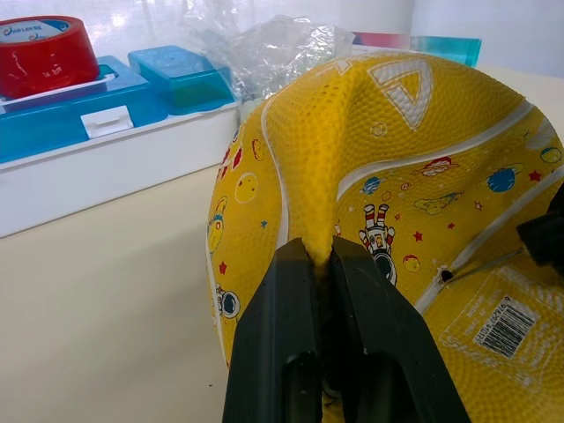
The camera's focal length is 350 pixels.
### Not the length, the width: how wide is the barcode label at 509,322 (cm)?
1.5

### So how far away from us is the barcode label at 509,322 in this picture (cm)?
14.2

